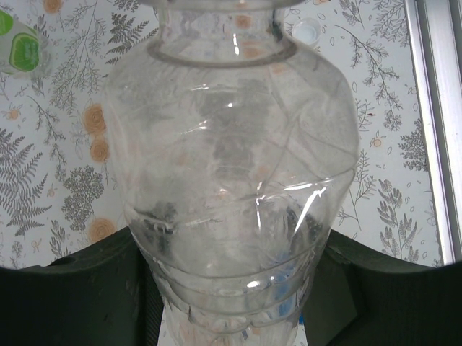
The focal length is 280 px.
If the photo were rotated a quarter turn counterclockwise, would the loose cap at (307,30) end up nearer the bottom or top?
top
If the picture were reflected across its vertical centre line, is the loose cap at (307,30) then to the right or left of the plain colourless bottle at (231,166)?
left
